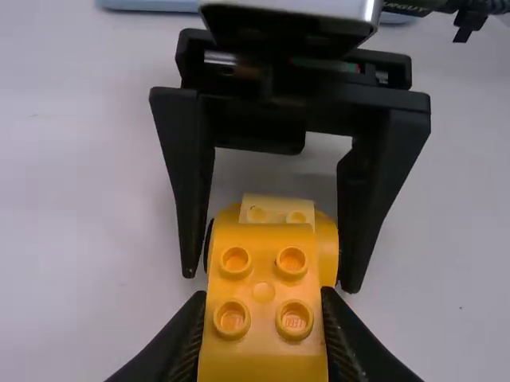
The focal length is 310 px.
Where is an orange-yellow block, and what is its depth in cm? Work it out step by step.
Position in the image: (263, 279)
Edges: (207, 286), (320, 296)
Span in pixels = √((320 − 207)² + (296 − 286)²) = 113 px
Actual span ≈ 3.2 cm
Depth = focal length × actual span / span in pixels = 310 × 3.2 / 113 = 8.8 cm
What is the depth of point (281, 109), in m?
0.127
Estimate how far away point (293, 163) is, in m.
0.209
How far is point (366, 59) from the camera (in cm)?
12.7
